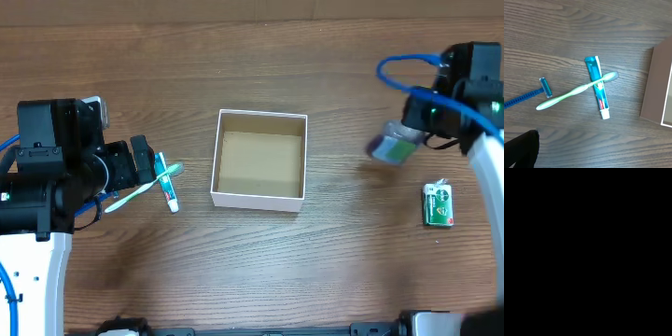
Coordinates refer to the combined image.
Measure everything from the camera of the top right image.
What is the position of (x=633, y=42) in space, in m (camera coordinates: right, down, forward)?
(0.115, -0.106, 0.369)

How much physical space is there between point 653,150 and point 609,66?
0.232 meters

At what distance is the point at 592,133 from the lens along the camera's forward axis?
1.138 ft

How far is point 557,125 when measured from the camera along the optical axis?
0.346 meters

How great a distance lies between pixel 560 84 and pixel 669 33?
31.1cm

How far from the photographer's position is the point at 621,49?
0.367m

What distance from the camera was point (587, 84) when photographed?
342mm

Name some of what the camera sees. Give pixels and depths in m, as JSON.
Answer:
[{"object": "blue razor", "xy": [522, 96], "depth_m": 0.342}, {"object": "small toothpaste tube", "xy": [597, 88], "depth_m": 0.338}, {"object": "green toothbrush", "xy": [574, 93], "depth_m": 0.344}]

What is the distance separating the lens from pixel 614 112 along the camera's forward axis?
352mm

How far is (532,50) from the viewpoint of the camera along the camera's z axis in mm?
359

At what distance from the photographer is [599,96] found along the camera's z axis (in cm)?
33.7

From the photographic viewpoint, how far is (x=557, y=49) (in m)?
0.361

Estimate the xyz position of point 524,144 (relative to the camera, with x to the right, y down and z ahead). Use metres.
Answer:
(-0.033, 0.032, 0.087)

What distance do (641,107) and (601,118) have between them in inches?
3.98

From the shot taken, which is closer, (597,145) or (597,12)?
(597,145)

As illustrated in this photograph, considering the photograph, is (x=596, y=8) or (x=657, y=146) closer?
(x=657, y=146)

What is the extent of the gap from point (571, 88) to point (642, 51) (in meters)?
0.197

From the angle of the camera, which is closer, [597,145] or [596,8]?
[597,145]
